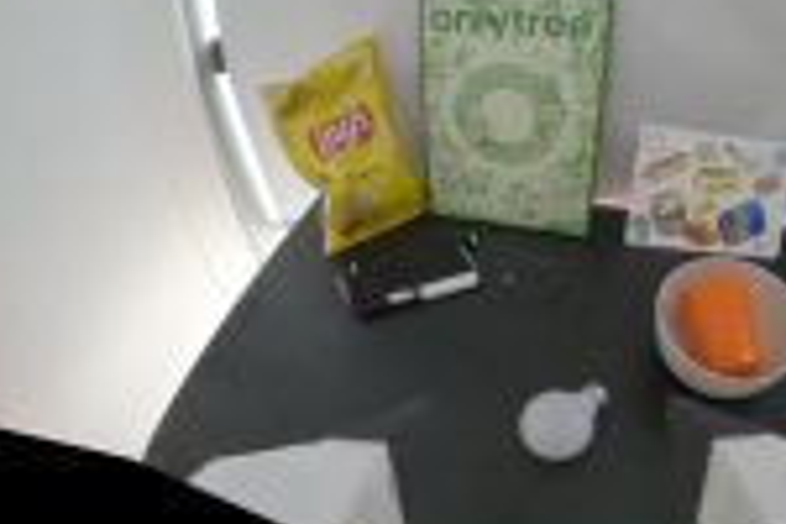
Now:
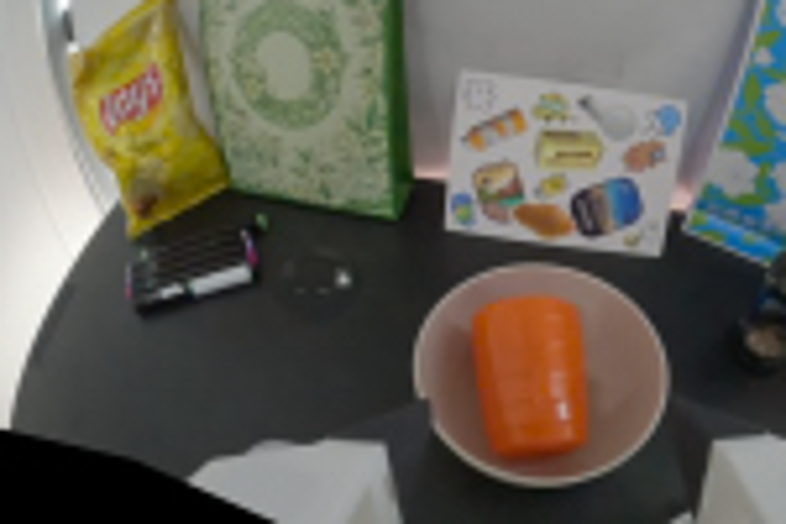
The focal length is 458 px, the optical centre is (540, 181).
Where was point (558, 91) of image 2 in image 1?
[710, 139]
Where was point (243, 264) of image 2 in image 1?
[471, 272]
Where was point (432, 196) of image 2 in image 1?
[611, 219]
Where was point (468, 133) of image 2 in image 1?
[646, 171]
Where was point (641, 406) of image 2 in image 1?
out of view
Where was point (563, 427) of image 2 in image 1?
[748, 356]
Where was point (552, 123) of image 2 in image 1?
[707, 162]
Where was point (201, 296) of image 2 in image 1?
[429, 300]
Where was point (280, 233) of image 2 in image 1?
[488, 248]
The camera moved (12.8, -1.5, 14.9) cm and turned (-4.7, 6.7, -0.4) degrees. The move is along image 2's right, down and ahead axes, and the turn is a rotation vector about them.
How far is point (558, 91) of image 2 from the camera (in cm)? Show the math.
Match in image 1: (710, 139)
Lens distortion: too large to triangulate
Depth by eye ≈ 39.0 cm
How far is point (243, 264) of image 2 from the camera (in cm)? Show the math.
Match in image 1: (471, 272)
Lens distortion: too large to triangulate
Depth by eye ≈ 33.9 cm
